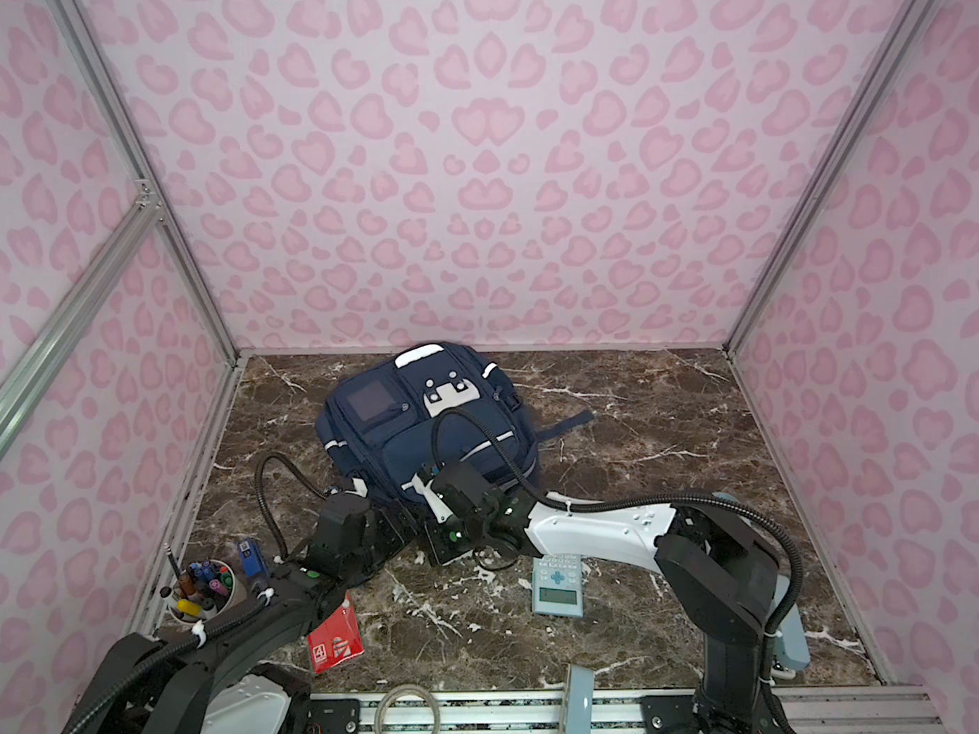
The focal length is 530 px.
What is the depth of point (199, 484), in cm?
103.5
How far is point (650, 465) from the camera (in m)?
1.027
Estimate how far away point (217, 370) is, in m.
1.233
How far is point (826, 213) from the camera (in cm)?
96.4
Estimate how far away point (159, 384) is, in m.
1.010
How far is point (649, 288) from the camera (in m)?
1.149
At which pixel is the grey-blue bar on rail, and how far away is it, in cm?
(581, 680), 75.6 cm
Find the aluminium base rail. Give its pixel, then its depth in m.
(475, 725), 0.762 m
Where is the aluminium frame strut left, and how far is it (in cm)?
(10, 398), 63.9 cm
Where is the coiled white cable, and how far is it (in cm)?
(415, 689), 76.6 cm
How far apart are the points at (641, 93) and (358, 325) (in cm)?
71.9
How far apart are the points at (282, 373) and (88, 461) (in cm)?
44.6
